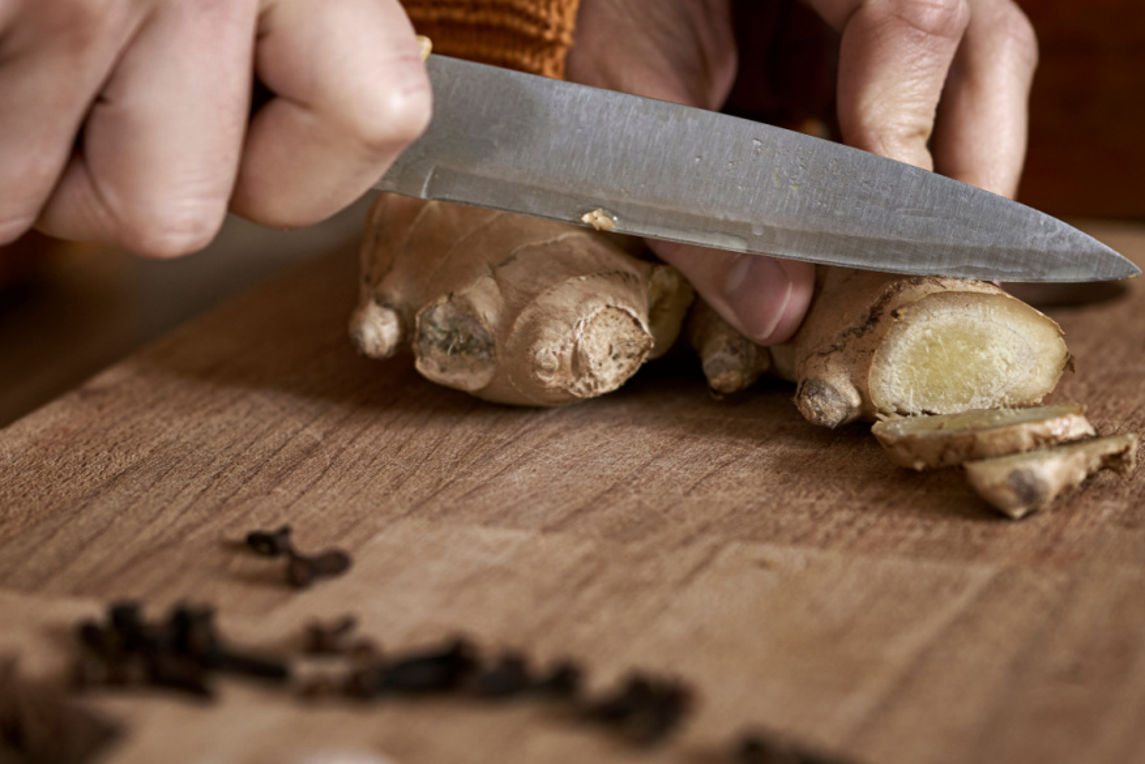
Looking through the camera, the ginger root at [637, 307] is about 18.1 in away.
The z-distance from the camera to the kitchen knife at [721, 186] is 17.6 in.
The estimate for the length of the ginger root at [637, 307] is 4.6 in.
